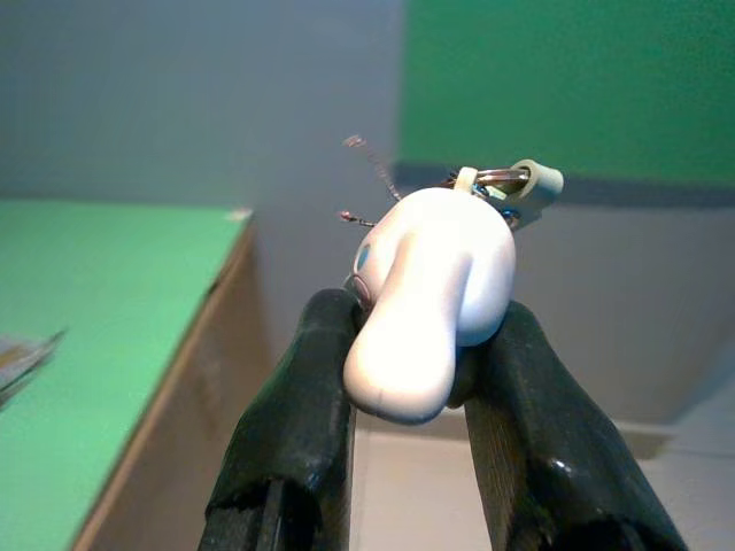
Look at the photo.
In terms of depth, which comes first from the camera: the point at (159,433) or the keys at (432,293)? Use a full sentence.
Of the point at (159,433) and the keys at (432,293), the lower depth value goes to the keys at (432,293).
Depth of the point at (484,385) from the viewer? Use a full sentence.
The point at (484,385) sits 8.1 cm from the camera.
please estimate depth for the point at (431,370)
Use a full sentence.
In this image, the depth of the point at (431,370) is roughly 6.5 cm.
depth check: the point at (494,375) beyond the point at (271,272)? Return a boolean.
false
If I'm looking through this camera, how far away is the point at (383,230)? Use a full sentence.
The distance between the lens and the point at (383,230) is 8.4 cm.
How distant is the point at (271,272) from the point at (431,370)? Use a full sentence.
The 3D distance between the point at (431,370) and the point at (271,272) comes to 76.1 cm.
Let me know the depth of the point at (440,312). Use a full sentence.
The range from the camera to the point at (440,312) is 6.9 cm.
